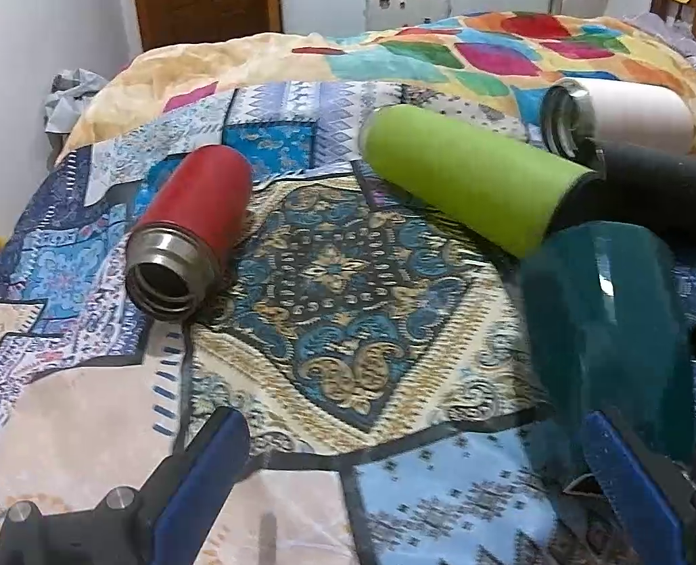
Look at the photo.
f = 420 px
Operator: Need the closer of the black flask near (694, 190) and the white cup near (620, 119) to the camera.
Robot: the black flask
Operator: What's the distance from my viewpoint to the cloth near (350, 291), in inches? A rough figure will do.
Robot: ~9 in
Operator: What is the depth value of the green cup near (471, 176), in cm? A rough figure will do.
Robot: ~22 cm
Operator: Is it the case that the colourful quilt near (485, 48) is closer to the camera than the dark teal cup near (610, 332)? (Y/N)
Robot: N
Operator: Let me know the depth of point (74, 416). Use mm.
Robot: ~179 mm
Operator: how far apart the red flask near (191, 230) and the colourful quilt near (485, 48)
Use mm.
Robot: ~773 mm
